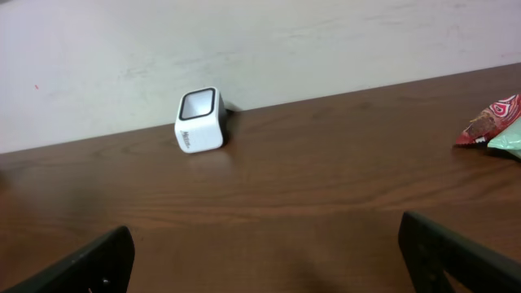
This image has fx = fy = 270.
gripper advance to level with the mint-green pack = 8 inches.
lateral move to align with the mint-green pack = Right: 11 inches.
